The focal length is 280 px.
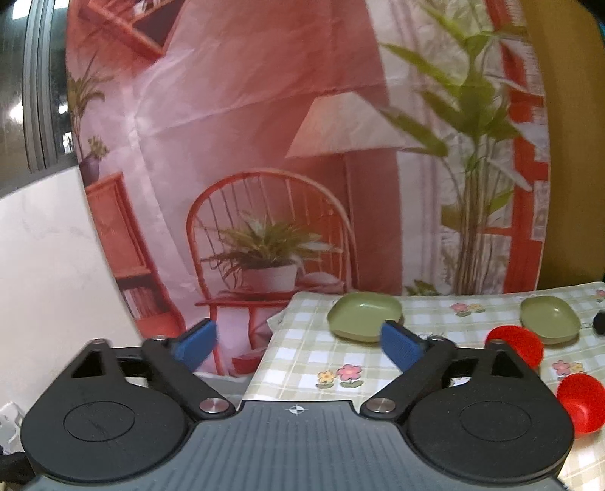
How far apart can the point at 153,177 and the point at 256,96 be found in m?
0.302

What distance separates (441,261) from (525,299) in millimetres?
236

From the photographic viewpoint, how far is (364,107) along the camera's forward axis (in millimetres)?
471

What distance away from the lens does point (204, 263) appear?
27.39 inches

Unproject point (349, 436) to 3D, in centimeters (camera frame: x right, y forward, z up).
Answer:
(1.0, 5.2, -3.8)

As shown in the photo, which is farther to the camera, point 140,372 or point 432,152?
point 432,152

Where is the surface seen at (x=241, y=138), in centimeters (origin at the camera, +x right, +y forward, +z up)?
(-11.6, 52.6, 23.8)

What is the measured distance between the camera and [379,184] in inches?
21.53

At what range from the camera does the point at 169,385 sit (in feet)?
0.228

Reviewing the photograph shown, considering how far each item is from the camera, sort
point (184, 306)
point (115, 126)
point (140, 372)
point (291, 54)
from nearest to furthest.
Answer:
1. point (140, 372)
2. point (291, 54)
3. point (115, 126)
4. point (184, 306)

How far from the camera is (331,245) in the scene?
2.109ft

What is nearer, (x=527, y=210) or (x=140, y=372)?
(x=140, y=372)

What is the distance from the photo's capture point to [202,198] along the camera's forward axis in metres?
0.602

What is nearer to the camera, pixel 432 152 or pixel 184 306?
pixel 432 152

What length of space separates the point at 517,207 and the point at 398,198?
0.284 m

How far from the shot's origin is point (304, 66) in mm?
445

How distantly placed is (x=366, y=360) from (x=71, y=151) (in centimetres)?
96.0

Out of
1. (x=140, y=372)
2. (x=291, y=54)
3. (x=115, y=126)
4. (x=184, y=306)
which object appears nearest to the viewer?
(x=140, y=372)

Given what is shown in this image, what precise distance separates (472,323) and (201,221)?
0.623m

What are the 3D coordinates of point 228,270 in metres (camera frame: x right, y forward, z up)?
(-0.179, 0.707, -0.030)

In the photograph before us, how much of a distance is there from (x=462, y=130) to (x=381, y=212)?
9.63 inches

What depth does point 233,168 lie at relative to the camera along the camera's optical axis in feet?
1.839

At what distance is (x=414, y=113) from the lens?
1.515 feet
